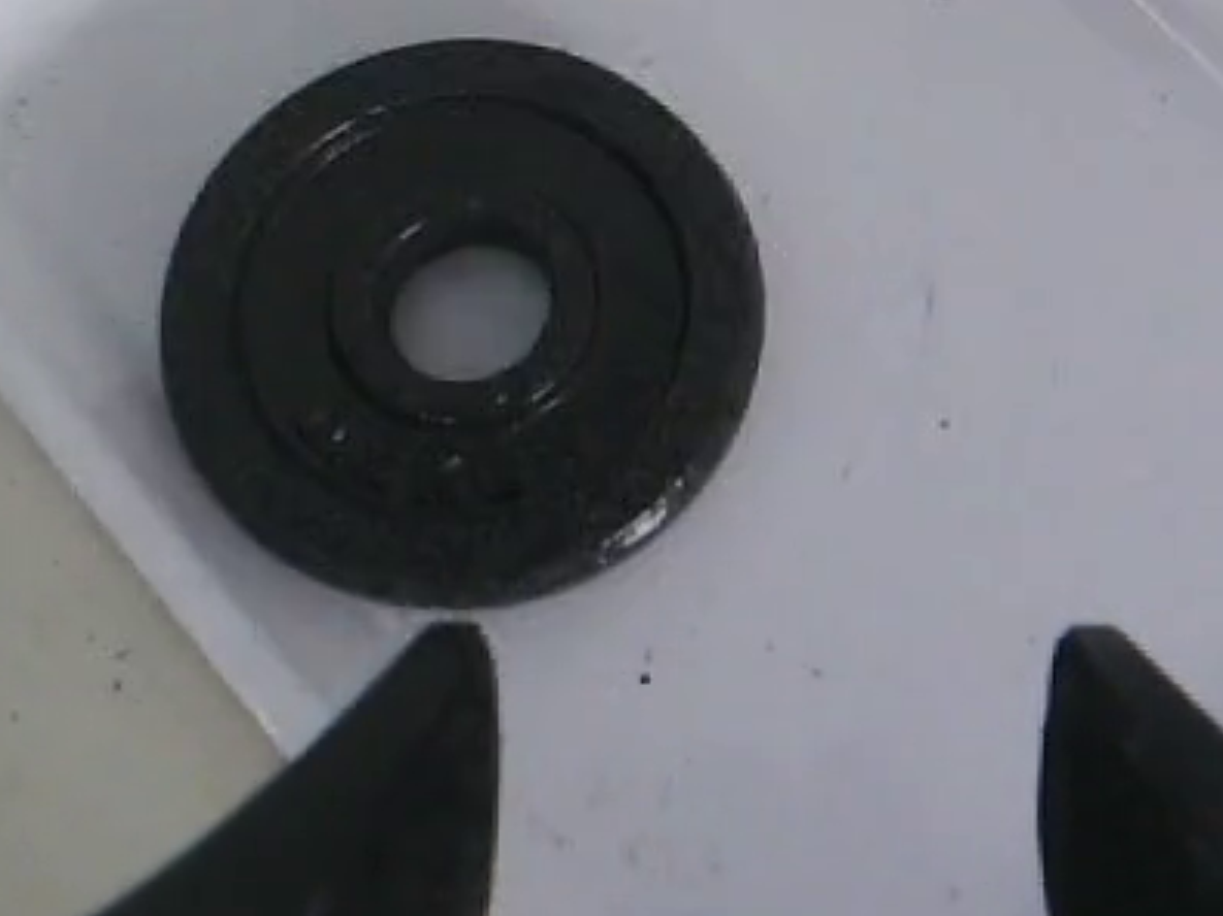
- Can I get the width of the black plate at x=462, y=493?
- 0.093 m
- For this image, determine the depth of the black plate at x=462, y=493.
- 0.231 m
